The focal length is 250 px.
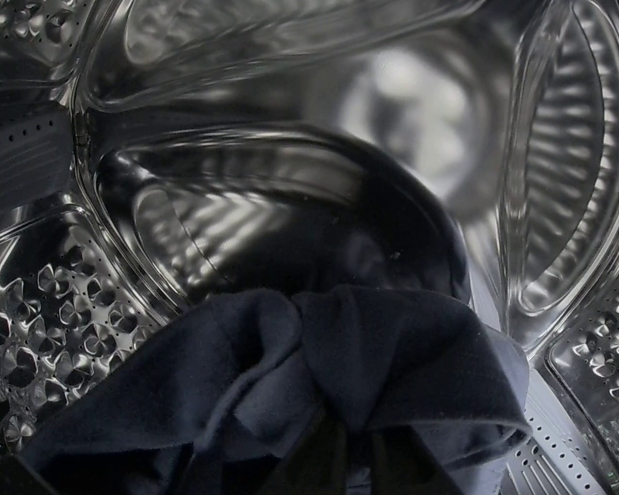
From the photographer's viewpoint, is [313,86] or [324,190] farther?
[324,190]

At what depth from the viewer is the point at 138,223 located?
19.3cm

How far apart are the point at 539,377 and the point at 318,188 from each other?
0.883 feet

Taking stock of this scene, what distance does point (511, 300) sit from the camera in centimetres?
17.7

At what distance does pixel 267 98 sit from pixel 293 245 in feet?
0.319

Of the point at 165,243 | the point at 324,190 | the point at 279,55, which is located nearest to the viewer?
the point at 279,55

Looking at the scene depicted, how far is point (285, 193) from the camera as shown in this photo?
16.5 cm

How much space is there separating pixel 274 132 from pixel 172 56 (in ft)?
0.297

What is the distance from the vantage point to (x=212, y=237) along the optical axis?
194 millimetres

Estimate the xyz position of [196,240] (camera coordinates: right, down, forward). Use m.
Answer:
(-0.090, -0.006, 0.196)

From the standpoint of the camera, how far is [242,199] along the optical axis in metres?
0.173

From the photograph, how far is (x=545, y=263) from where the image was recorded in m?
0.165

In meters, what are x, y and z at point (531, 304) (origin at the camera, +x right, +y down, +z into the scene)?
(0.207, 0.054, 0.177)

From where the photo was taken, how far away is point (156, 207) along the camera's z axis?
186 mm

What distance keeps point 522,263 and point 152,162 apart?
1.003ft

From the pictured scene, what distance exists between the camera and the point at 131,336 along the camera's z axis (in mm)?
178

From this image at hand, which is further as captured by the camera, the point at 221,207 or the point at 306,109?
the point at 221,207

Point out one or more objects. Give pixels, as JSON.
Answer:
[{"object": "dark blue garment", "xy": [393, 350]}]
